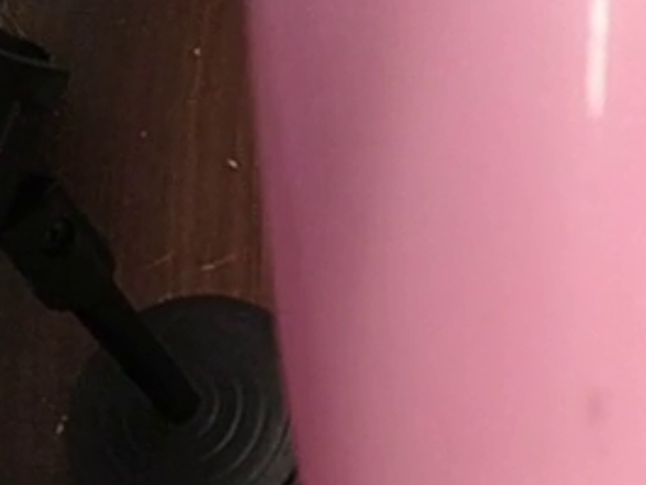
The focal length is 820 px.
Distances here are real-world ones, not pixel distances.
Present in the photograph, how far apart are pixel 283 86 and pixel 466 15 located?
0.036ft

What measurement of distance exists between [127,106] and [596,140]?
1.437 feet

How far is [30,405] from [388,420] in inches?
13.93

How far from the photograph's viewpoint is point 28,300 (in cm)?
39.2

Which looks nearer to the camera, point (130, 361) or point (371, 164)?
point (371, 164)

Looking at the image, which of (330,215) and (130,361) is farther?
(130,361)

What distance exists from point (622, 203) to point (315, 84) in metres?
0.016

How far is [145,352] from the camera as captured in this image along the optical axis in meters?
0.281

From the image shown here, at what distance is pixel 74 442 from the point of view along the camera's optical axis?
1.098 feet

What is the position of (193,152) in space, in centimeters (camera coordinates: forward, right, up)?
(42.5, -6.7, 4.7)

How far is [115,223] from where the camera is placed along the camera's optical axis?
1.337 ft

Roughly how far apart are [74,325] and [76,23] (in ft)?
0.702

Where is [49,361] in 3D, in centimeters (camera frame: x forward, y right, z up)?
(37.1, -12.9, -5.1)

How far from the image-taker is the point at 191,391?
1.063ft

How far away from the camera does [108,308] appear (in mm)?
248

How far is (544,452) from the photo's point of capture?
0.129ft

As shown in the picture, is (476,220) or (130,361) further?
(130,361)

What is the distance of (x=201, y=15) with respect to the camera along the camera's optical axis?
0.483m

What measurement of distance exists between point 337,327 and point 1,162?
5.97 inches

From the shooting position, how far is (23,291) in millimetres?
395

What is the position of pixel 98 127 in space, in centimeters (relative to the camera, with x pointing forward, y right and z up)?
(44.5, -12.5, 6.5)
